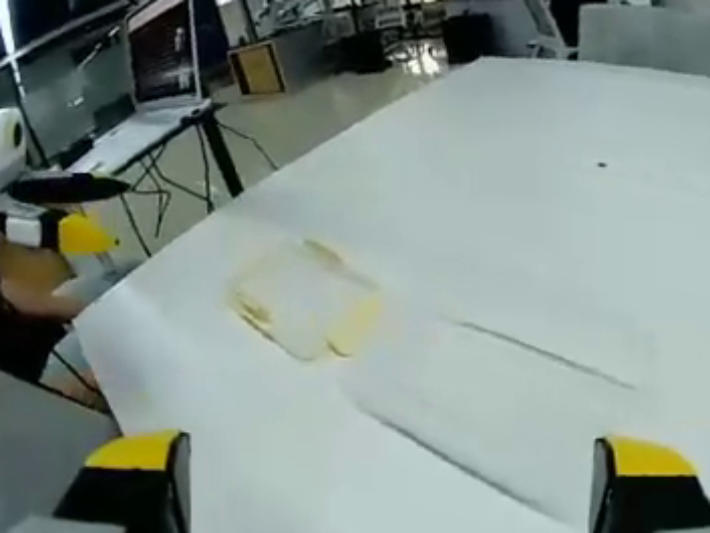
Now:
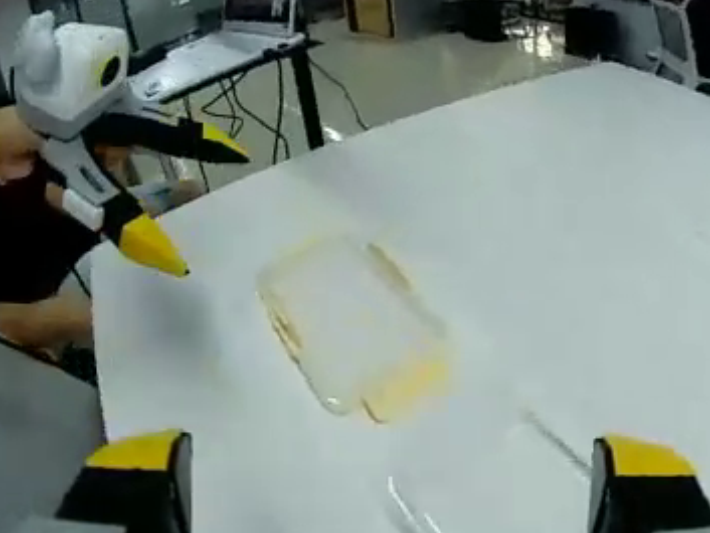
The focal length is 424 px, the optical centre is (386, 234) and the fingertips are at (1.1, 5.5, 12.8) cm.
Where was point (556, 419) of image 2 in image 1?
[488, 320]
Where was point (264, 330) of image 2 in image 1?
[238, 324]
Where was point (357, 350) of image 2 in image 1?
[315, 314]
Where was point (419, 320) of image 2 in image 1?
[355, 282]
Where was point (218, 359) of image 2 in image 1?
[205, 356]
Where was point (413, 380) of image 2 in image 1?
[362, 323]
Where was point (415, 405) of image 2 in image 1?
[369, 339]
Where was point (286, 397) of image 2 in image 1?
[265, 362]
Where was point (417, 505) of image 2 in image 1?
[386, 403]
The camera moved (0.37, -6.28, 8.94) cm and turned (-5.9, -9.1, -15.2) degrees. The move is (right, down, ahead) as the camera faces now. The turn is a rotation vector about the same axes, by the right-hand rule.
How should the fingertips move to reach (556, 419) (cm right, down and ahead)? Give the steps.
In image 1: (488, 320)
Lens distortion: too large to triangulate
Estimated depth ~ 24.1 cm
Right of the camera ~ 11.0 cm
Down from the camera ~ 12.0 cm
Offset = (right, down, depth) - fingertips = (11.0, 12.0, 24.1) - (1.1, 5.5, 12.8) = (9.9, 6.5, 11.3) cm
Between the fingers? no
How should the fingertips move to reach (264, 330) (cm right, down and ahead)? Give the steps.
In image 1: (238, 324)
Lens distortion: small
Corrected for the turn = (238, 324) rotated by (5.9, 9.1, 15.2) degrees = (299, 246)
Shift in y = 246 - 330 = -84 px
Pixels from centre = 246 - 234 = 12 px
Depth = (focal length * move down - pixels from centre * move ahead) / shift = (424 * (-6.28) - 12 * 8.94) / (-84) = (-2662.72 - 107.28) / (-84) = -2770 / (-84) = 33.0 cm
Right of the camera ~ -9.9 cm
Down from the camera ~ 7.9 cm
Offset = (right, down, depth) - fingertips = (-9.9, 7.9, 33.0) - (1.1, 5.5, 12.8) = (-11.0, 2.4, 20.2) cm
Between the fingers? no
